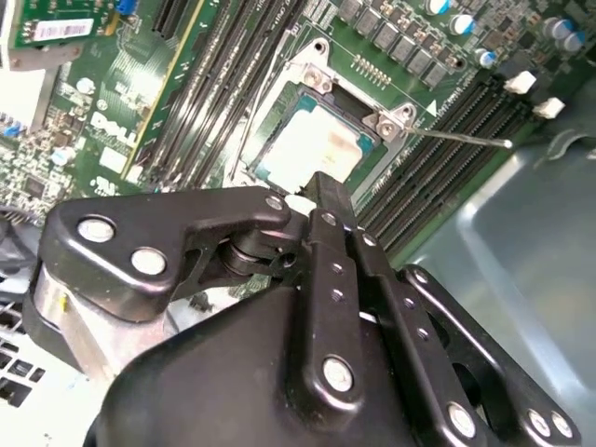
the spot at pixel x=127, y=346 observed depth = 6 centimeters.
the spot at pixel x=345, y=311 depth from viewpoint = 8 centimeters.
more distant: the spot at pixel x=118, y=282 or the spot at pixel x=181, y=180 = The spot at pixel x=181, y=180.
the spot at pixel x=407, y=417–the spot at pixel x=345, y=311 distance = 2 centimeters.
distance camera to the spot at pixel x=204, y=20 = 16 centimeters.
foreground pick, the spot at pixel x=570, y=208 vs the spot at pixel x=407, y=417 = The spot at pixel x=407, y=417.
